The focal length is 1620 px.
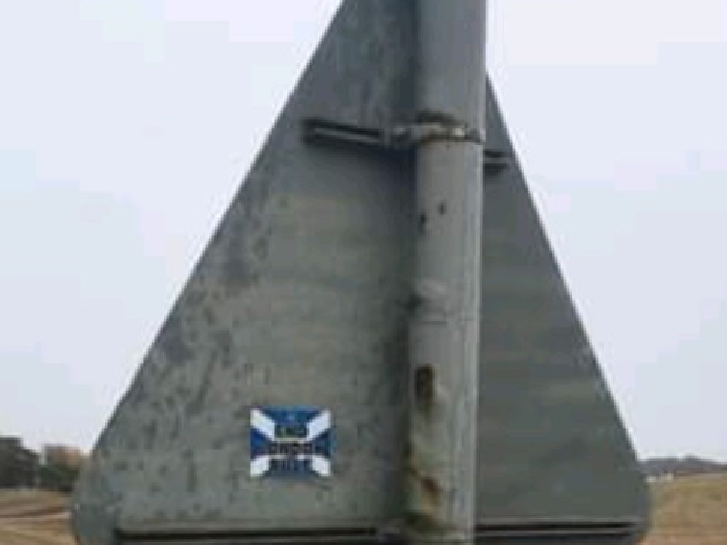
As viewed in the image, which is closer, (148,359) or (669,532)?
(148,359)

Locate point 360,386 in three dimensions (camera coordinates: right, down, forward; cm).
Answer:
(0, 18, 262)

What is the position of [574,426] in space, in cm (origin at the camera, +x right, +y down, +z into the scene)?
(36, 27, 280)

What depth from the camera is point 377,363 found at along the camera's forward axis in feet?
8.67

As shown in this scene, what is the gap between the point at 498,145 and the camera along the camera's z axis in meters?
2.79

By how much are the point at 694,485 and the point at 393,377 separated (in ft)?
185

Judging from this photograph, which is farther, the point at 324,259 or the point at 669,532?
the point at 669,532

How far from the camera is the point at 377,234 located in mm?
2675

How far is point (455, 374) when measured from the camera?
2471 millimetres

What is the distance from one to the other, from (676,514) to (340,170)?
46054 millimetres

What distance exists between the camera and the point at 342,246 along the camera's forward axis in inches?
104

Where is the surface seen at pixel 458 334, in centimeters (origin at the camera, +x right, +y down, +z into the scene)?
(14, 10, 248)

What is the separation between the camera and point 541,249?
2824mm

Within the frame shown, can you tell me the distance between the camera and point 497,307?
109 inches

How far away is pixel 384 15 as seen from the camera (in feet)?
8.78

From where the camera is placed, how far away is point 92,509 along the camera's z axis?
2.41 metres

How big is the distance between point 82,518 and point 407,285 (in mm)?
658

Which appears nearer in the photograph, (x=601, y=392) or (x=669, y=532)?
(x=601, y=392)

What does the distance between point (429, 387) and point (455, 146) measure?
1.22 ft

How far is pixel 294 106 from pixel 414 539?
72cm

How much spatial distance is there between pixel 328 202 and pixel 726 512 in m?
44.8
